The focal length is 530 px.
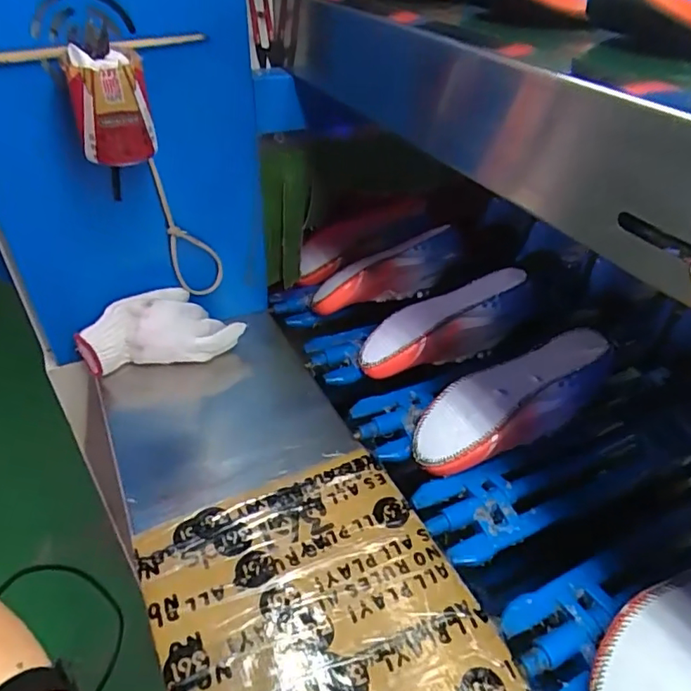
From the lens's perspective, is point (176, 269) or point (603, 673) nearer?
point (603, 673)

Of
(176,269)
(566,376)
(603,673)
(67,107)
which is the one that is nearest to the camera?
(603,673)

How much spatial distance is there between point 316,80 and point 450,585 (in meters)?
0.516

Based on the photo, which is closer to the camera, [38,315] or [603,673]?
[603,673]

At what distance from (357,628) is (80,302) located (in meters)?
0.468

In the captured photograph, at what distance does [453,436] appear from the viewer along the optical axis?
0.588 meters

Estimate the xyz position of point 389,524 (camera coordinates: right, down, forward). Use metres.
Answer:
(0.041, 0.167, 0.496)

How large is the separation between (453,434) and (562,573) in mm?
169

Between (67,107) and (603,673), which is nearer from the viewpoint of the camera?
(603,673)

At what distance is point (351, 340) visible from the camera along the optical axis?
74.8 cm

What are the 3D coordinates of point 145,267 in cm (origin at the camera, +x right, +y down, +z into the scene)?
(-24.0, -9.4, 64.2)

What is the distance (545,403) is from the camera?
593 mm

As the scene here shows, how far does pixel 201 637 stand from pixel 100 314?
391mm

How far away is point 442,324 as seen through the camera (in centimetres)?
69.3

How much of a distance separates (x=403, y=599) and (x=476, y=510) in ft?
0.458

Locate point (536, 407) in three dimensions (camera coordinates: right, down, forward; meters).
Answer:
(0.211, 0.068, 0.587)

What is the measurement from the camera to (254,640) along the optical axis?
1.362 feet

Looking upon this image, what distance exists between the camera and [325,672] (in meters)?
0.401

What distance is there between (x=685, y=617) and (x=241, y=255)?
659 millimetres

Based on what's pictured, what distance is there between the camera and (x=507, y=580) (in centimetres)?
50.0

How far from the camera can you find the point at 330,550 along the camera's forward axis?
1.569ft

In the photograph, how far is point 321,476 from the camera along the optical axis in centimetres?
53.5

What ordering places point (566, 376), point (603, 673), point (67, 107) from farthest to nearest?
point (566, 376) > point (67, 107) > point (603, 673)
